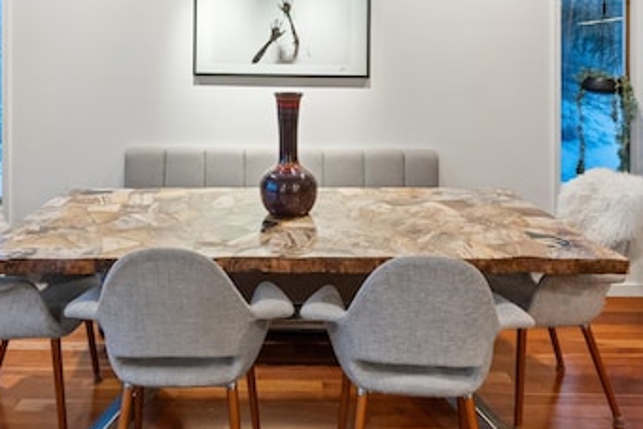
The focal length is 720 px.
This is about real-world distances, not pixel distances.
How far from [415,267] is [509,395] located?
4.42ft

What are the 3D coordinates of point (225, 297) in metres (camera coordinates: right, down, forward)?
(-0.25, 0.22, 1.90)

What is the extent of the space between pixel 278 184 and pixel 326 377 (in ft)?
3.15

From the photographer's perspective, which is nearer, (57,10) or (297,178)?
(297,178)

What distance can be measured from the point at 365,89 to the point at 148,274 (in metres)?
2.53

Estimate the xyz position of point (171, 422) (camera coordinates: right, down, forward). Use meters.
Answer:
(-0.55, 0.75, 2.66)

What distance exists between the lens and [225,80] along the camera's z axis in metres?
4.08

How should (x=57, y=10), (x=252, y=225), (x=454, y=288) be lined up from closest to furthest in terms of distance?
(x=454, y=288) < (x=252, y=225) < (x=57, y=10)

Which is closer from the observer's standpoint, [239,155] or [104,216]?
[104,216]

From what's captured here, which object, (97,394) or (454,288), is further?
(97,394)

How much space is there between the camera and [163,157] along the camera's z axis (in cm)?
400

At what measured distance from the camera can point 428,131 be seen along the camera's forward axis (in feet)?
13.7

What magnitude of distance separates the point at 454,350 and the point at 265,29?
8.57 ft

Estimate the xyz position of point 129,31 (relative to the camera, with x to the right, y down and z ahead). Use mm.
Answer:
(-1098, -1048, 4018)

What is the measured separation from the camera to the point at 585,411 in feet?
9.26

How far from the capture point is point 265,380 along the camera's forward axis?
3.06 meters

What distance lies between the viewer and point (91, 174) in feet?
13.5

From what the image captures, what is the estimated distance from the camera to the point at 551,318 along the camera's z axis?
2506 millimetres

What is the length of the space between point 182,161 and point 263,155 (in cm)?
46

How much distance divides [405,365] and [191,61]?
8.52 ft

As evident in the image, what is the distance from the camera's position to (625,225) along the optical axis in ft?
8.87

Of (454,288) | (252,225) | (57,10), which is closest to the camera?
(454,288)

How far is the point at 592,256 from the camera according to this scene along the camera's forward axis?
2.16 m
